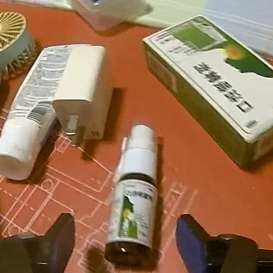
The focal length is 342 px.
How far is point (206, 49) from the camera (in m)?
0.22
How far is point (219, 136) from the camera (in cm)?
20.5
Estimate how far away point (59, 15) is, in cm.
33.2
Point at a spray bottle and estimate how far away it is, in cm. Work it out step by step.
Position in the image: (133, 189)
Edge pixels: (112, 193), (158, 199)
Apparent size = √((158 − 112)² + (199 − 193)²) = 46 px
Real size ≈ 2.5 cm
Distance = focal length × real size / apparent size = 342 × 2.5 / 46 = 18.6 cm
